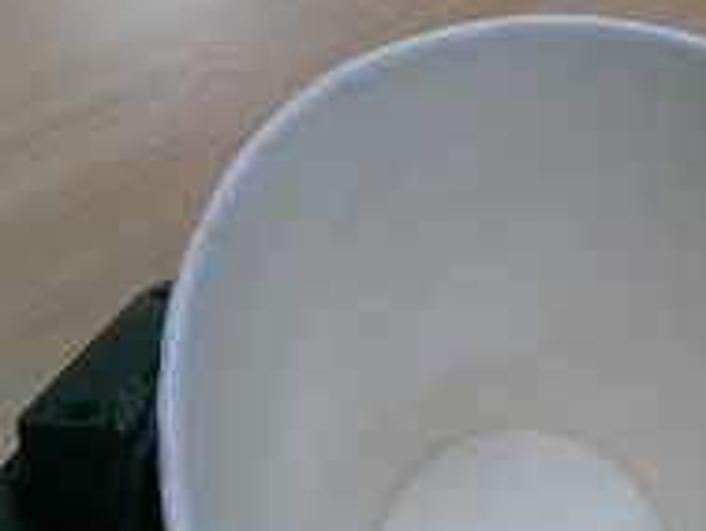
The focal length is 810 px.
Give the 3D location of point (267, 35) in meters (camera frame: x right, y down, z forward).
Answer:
(-0.023, -0.064, 0.233)

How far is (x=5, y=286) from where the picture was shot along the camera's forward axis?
0.192m

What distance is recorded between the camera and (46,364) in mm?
182

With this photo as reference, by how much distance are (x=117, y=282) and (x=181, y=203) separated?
0.025m

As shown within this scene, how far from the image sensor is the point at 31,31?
0.231 metres

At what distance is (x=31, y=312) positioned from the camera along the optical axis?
0.189 metres

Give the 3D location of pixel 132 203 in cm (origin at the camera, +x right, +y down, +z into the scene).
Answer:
(-5.3, -1.5, 20.4)

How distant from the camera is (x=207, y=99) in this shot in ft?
0.726

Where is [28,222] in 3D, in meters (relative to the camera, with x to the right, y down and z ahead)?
(-0.076, -0.010, 0.201)

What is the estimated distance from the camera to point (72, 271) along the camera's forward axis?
0.194m

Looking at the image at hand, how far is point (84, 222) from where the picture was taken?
0.201m

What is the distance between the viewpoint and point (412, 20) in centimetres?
23.9

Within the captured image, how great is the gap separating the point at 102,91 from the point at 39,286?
0.192ft

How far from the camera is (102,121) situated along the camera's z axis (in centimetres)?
21.7
